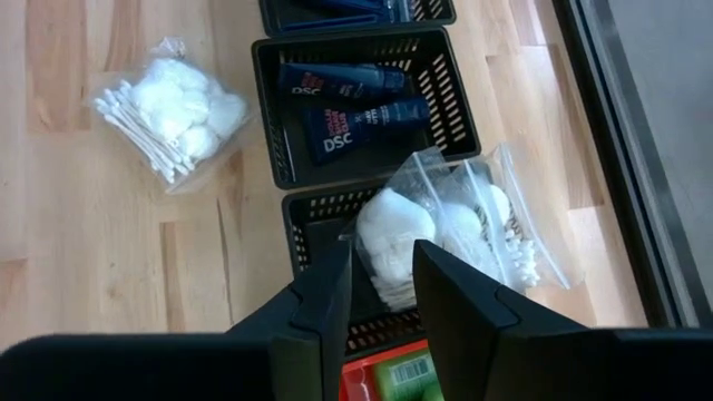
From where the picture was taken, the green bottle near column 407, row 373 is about 10.0 in away.
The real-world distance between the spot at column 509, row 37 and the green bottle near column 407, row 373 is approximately 13.1 in.
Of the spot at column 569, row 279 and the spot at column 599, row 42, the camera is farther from the spot at column 599, row 42.
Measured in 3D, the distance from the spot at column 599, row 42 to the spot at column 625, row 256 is 8.4 in.
